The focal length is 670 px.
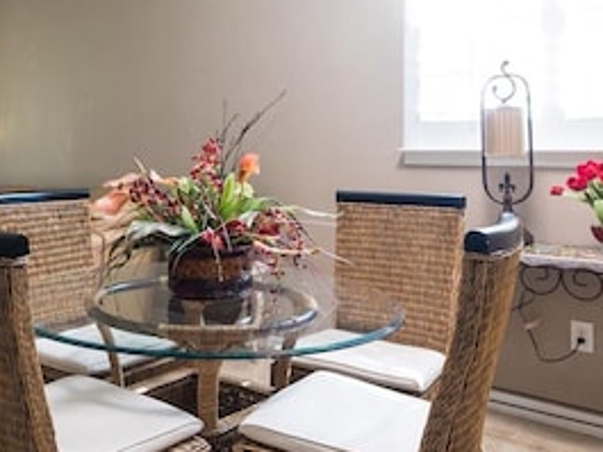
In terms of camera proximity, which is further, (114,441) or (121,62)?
(121,62)

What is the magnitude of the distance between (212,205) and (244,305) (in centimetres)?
28

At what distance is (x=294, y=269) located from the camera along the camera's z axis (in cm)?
249

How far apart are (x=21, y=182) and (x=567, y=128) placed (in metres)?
4.03

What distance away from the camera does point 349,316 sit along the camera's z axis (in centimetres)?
188

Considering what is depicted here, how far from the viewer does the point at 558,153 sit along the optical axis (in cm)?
302

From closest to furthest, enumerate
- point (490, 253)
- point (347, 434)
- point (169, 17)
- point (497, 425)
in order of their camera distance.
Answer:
point (490, 253) → point (347, 434) → point (497, 425) → point (169, 17)

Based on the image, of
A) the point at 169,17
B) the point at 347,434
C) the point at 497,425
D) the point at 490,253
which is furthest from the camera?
the point at 169,17

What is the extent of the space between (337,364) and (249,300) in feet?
1.39

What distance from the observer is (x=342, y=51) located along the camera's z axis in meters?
3.45

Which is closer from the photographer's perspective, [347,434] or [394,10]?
[347,434]

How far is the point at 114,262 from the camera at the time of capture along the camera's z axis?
191 cm

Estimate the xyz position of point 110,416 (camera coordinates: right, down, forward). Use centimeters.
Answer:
(-45, 45, 156)

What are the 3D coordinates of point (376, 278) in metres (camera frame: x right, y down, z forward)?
(0.24, 0.17, 2.48)

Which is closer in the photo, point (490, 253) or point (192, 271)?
point (490, 253)

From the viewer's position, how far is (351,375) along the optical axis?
7.07 ft

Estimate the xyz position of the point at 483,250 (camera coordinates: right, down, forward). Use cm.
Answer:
(31, 4, 133)

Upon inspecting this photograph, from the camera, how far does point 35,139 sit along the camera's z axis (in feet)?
16.7

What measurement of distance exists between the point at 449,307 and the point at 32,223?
4.70ft

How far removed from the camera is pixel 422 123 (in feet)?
10.8

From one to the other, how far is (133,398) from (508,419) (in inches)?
78.5

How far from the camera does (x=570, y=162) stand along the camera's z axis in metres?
3.00

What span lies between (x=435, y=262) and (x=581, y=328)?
0.95 m
